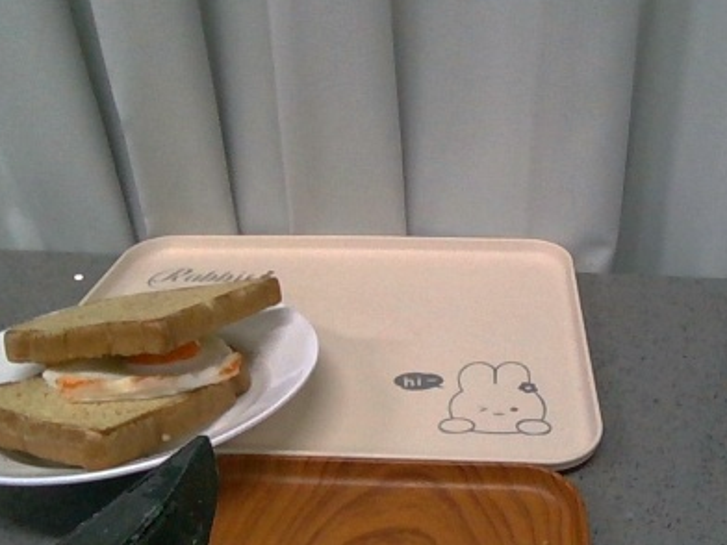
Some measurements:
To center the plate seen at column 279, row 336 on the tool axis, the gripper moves 12.1 centimeters to the left and 20.6 centimeters down.
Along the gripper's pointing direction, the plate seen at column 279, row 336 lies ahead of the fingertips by 33.7 centimeters.
